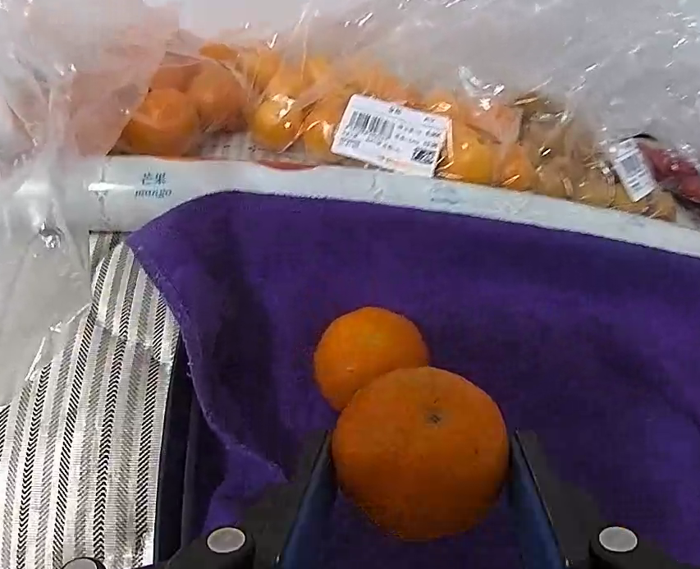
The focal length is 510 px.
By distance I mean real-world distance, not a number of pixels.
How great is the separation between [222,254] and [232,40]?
0.18 metres

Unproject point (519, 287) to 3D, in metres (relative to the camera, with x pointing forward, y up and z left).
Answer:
(0.227, -0.001, -0.079)

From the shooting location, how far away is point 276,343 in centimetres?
19.2

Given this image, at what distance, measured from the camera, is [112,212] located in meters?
0.21

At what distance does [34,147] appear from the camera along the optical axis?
0.18 metres

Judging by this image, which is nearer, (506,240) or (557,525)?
(557,525)

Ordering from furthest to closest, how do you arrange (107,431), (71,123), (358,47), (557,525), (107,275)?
(358,47)
(107,275)
(71,123)
(107,431)
(557,525)

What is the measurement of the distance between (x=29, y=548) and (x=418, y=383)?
0.15m

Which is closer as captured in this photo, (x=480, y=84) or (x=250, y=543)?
(x=250, y=543)

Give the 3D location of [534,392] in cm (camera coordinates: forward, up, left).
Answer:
(19.9, -4.5, -7.7)

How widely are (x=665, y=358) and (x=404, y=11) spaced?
0.827ft

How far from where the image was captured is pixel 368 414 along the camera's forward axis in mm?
109

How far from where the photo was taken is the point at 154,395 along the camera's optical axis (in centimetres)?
18.0

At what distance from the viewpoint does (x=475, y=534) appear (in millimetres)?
157

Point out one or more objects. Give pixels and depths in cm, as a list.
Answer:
- purple towel (592, 320): 22.9 cm
- large mandarin (419, 451): 10.0 cm

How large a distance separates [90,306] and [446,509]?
172mm

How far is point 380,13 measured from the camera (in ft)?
0.91

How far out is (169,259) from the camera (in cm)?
16.2
